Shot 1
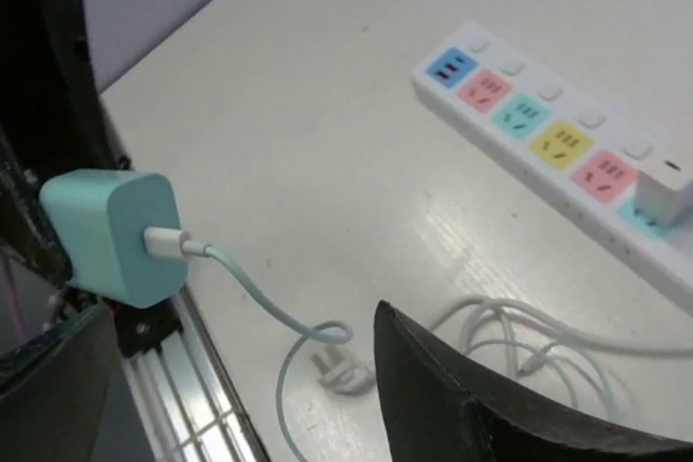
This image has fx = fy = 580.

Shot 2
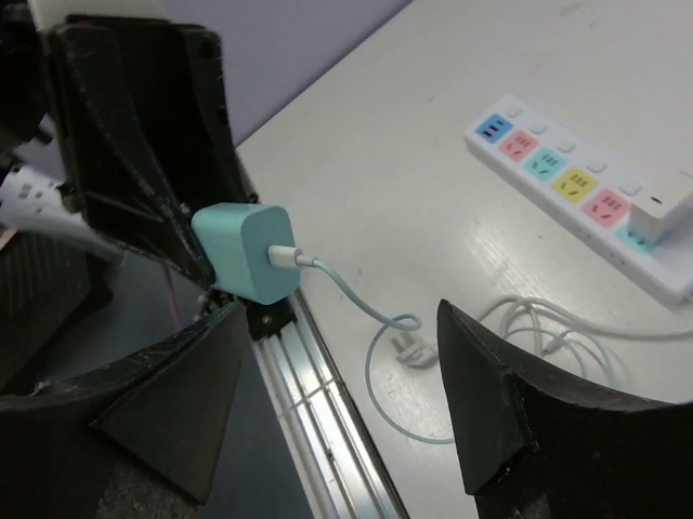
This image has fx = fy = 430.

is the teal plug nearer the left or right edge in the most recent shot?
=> left
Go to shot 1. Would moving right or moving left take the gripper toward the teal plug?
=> left
